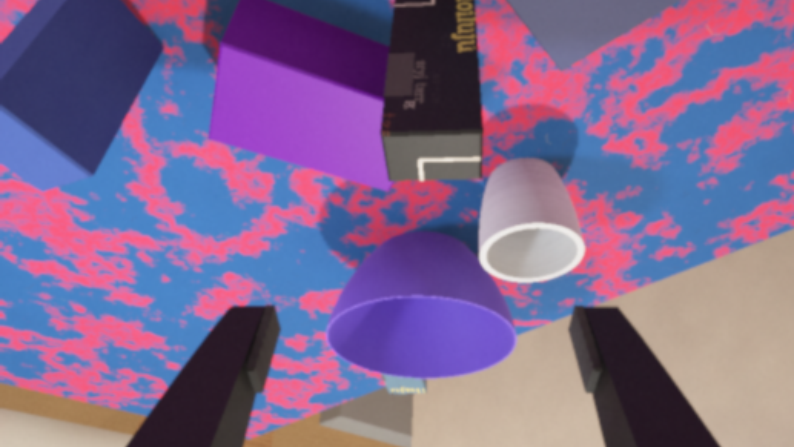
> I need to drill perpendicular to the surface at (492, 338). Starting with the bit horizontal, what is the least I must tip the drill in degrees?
15
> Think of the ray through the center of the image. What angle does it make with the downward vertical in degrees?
53
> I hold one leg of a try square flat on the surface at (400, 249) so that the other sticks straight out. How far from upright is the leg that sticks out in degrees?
63
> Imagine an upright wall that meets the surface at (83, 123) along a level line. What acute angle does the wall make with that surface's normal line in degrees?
90
